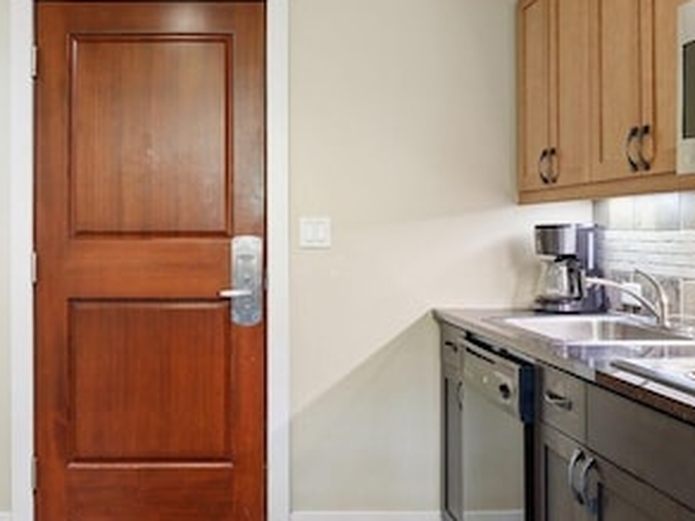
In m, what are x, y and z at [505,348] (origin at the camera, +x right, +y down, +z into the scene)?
(0.46, 0.26, 2.39)

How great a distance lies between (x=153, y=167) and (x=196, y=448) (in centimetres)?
114

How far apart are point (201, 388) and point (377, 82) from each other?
1.43 metres

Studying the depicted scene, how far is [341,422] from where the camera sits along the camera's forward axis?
314 cm

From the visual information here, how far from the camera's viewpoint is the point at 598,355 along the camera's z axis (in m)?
1.99

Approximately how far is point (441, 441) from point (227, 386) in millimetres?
888

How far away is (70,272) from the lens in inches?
115

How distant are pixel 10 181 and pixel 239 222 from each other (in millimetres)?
922

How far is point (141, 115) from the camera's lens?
2.94 meters

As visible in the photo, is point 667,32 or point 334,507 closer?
point 667,32

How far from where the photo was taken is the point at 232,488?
3050mm

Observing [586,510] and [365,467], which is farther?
[365,467]

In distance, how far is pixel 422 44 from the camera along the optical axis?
10.3 feet

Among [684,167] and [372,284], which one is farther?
[372,284]

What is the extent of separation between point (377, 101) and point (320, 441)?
1.40 metres

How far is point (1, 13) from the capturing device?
2.84 m

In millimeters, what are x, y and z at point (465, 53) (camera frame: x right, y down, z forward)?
(461, -843, 3171)

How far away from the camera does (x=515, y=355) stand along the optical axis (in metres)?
2.32

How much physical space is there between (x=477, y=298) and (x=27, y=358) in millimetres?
1828

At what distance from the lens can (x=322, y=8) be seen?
10.1 ft

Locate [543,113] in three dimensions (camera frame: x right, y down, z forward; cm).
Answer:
(70, -55, 294)
